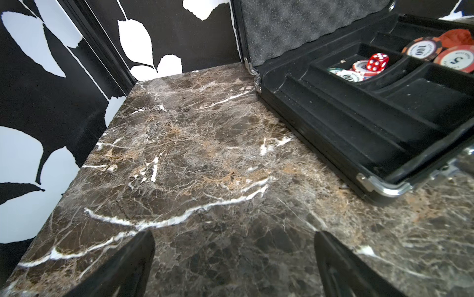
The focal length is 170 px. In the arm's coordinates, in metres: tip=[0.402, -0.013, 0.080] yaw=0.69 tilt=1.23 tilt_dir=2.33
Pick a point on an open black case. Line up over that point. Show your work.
Open black case: pixel (359, 115)
Going straight down, the gripper lands at: (246, 262)
Offset right in the picture ≈ 0.146 m
Offset up in the picture ≈ 0.130 m
Picture right, in the arm's axes = (cos(yaw), sin(yaw)) = (cos(0.69), sin(0.69)) = (0.771, 0.637)
Picture up, in the arm's axes = (-sin(yaw), cos(yaw)) = (-0.637, 0.771)
Move = offset right × picture right + offset up × picture up = 0.146 × (0.771, 0.637) + 0.130 × (-0.637, 0.771) = (0.030, 0.193) m
Goal = tip + move = (0.402, -0.013) + (0.030, 0.193) = (0.432, 0.180) m
Distance to move = √(0.030² + 0.193²) = 0.195 m
Lined up before the move (within 0.02 m)? 0.195 ≥ 0.02, so no
